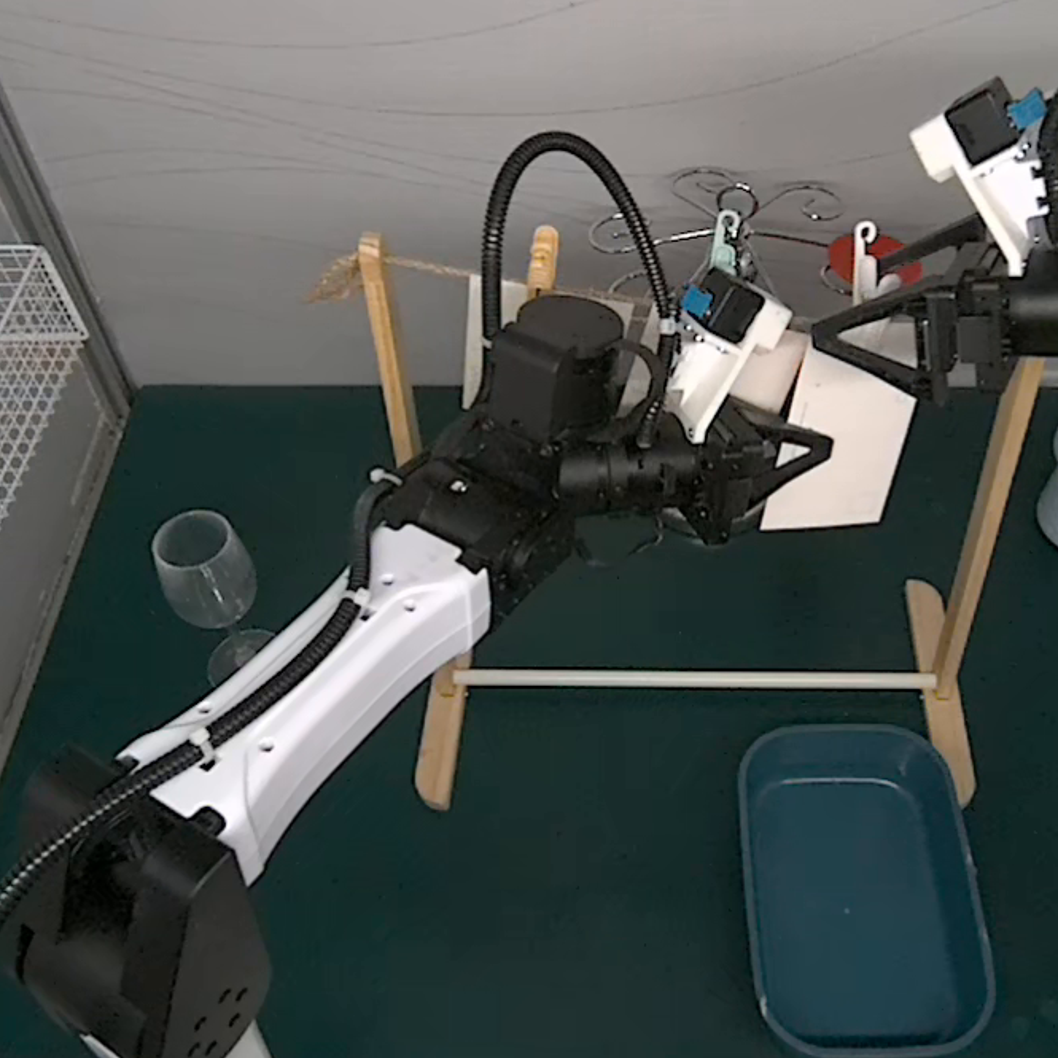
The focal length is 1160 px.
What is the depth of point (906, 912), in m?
0.882
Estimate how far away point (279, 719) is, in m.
0.487
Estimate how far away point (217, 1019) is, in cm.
46.9
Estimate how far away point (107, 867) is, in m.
0.498
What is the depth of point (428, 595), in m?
0.546
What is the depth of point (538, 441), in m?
0.605
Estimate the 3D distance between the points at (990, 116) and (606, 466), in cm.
26.7
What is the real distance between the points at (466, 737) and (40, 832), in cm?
53.1
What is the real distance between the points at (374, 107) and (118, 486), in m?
0.465
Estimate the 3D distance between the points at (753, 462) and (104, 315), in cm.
81.1
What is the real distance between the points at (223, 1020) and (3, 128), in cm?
82.6
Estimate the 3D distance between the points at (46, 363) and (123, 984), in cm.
46.8
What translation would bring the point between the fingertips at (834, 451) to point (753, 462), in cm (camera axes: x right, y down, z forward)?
-5.9, 1.0, -7.8
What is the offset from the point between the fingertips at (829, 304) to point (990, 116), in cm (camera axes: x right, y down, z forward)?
6.2, -7.5, -10.1
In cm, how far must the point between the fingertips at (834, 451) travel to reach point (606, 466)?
15.9
